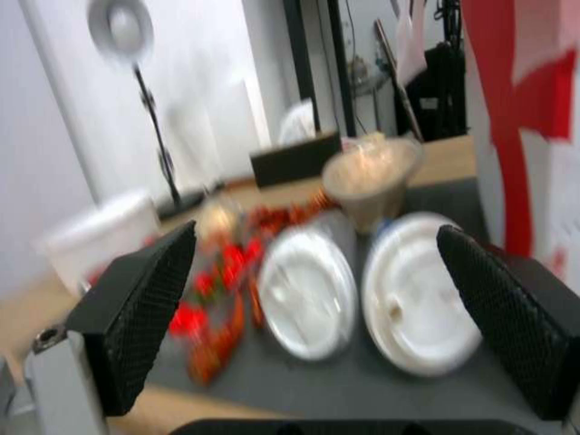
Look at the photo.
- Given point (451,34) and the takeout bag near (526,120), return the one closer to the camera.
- The takeout bag near (526,120)
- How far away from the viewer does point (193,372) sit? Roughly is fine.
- About 11 inches
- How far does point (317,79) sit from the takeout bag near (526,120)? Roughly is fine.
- About 39 inches
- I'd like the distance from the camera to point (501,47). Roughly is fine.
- About 7 inches
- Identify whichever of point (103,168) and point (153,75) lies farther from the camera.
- Point (103,168)
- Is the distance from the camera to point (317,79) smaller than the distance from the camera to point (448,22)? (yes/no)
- Yes
